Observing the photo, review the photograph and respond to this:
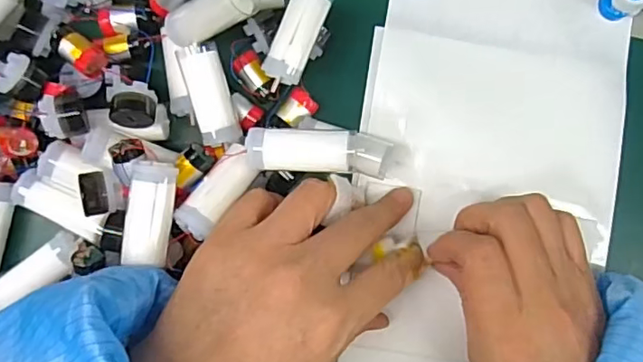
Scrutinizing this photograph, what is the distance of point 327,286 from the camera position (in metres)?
0.240

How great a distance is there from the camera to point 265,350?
0.752 ft

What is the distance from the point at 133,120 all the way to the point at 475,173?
19.1 cm

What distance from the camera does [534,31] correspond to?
0.316 meters

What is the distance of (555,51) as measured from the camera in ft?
1.037

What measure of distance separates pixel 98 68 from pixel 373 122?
0.150 metres

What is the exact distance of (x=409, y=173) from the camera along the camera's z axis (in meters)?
0.314

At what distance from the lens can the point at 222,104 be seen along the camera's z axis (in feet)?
0.943

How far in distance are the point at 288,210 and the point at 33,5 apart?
0.580 ft

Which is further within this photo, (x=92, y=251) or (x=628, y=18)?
(x=628, y=18)

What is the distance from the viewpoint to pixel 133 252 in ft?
0.854

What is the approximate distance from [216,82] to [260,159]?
0.179ft

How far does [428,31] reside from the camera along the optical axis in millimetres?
319

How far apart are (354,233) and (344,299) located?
3.5 cm

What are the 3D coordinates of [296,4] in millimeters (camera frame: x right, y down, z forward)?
(-13, -90, 278)

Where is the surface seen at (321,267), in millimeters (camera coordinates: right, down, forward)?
(0, 38, 245)

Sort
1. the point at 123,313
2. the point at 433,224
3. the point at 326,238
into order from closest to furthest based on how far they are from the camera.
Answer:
the point at 123,313, the point at 326,238, the point at 433,224

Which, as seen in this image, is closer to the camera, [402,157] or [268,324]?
[268,324]

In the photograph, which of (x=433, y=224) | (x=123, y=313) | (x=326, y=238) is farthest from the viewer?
(x=433, y=224)

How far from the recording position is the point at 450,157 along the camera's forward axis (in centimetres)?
31.8

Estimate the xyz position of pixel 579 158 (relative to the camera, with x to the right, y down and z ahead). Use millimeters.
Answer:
(154, -13, 317)

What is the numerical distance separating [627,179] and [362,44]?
0.578 feet

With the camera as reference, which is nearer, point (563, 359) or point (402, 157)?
point (563, 359)
